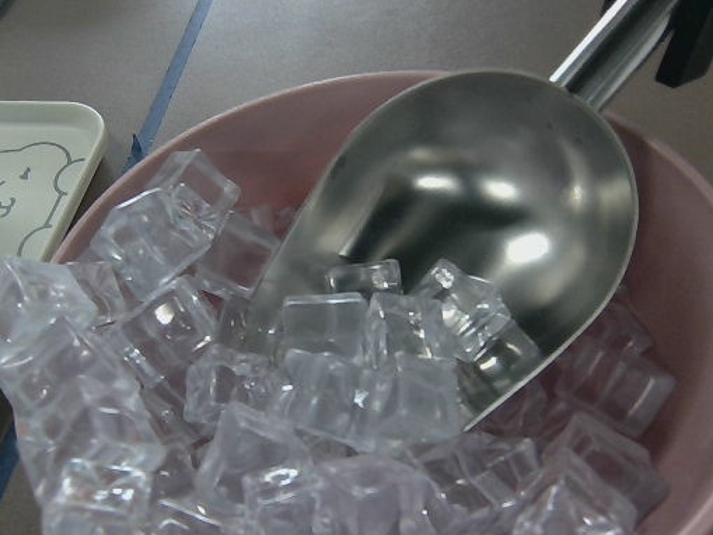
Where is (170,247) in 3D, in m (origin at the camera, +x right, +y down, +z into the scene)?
(-0.060, -0.007, 0.207)

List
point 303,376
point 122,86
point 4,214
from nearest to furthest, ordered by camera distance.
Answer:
point 303,376 → point 4,214 → point 122,86

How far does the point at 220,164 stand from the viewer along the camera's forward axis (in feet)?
0.824

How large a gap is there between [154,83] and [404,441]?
0.328m

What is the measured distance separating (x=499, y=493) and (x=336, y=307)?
0.216 ft

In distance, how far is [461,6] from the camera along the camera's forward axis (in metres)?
0.454

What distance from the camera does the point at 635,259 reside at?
9.27 inches

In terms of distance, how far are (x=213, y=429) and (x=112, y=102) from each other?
0.975 ft

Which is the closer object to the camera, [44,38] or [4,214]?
[4,214]

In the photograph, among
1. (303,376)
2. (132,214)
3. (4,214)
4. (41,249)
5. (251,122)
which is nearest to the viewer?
(303,376)

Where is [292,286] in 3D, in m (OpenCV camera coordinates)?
(-0.022, 0.006, 0.218)

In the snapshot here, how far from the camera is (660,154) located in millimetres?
220

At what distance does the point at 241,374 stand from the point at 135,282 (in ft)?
0.158

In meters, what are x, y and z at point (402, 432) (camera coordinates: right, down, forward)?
(0.012, 0.042, 0.166)

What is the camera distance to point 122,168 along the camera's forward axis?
36.3 cm

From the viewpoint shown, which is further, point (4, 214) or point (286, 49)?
point (286, 49)

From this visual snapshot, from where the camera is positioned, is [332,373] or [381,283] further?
[381,283]

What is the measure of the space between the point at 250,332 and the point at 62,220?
0.566ft

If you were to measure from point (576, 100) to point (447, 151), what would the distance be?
42mm

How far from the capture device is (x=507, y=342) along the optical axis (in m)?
0.199

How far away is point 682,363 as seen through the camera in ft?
0.696

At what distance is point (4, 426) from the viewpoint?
0.872 ft

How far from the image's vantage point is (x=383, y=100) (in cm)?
25.4
